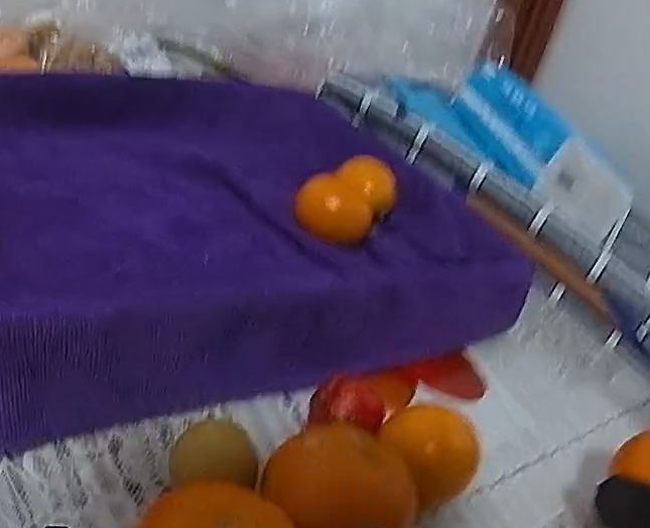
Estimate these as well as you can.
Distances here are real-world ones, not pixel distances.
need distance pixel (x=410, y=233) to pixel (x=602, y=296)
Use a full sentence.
distance from pixel (x=410, y=233) to pixel (x=602, y=296) is roughly 11.8cm
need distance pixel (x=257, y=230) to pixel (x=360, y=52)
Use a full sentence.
distance from pixel (x=257, y=230) to pixel (x=360, y=52) is roughly 33.8cm
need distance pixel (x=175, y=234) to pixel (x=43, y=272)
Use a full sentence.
distance from pixel (x=175, y=234) to pixel (x=43, y=272) is roughly 6.4cm
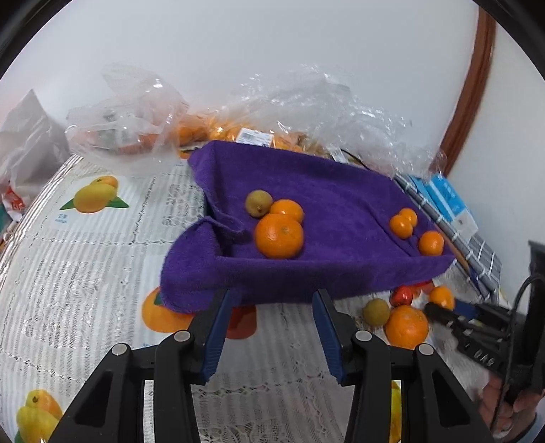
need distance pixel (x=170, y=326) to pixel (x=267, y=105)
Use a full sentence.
distance from pixel (x=170, y=326) to pixel (x=267, y=105) is roughly 39.5cm
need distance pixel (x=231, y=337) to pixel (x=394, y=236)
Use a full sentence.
distance from pixel (x=231, y=337) to pixel (x=394, y=236) is roughly 24.6cm
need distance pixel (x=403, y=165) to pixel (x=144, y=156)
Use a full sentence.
distance from pixel (x=403, y=165) to pixel (x=144, y=156) is roughly 59.1cm
